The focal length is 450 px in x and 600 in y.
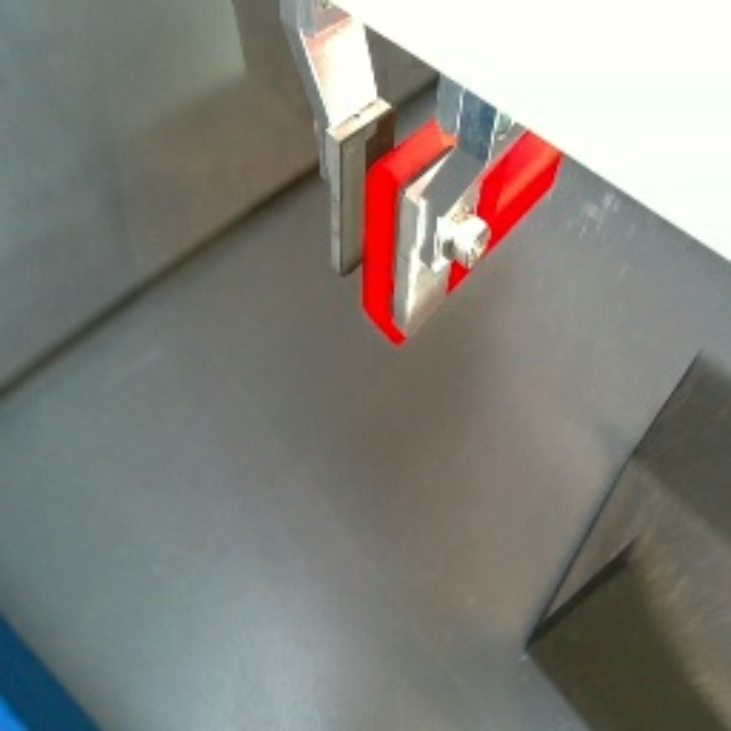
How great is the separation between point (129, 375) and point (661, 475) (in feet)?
0.77

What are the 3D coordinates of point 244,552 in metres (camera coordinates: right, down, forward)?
(-0.044, 0.053, 0.173)

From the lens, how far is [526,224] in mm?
259

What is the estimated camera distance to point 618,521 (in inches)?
6.79

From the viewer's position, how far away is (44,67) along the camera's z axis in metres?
0.20

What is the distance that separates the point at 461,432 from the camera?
0.648 ft

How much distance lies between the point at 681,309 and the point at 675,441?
83mm

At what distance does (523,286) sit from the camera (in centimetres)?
23.7

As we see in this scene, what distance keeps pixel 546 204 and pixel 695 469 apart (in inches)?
5.58

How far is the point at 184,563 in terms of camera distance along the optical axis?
0.17 meters

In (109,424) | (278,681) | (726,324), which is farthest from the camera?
(726,324)

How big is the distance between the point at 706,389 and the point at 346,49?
0.531 feet

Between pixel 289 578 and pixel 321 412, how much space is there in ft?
0.18

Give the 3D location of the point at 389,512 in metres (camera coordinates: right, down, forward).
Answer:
(0.013, 0.044, 0.181)

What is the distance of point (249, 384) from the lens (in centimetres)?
20.8

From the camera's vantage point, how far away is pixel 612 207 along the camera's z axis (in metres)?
0.27

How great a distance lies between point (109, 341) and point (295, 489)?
113 mm

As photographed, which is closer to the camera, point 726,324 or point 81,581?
point 81,581

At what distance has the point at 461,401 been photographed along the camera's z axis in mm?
204

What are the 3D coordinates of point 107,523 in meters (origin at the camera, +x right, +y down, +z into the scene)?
(-0.100, 0.047, 0.177)

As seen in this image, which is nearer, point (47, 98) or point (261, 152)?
point (47, 98)

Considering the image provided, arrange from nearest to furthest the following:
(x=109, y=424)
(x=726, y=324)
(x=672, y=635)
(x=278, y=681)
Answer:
(x=672, y=635), (x=278, y=681), (x=109, y=424), (x=726, y=324)

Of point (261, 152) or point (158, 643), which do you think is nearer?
point (158, 643)
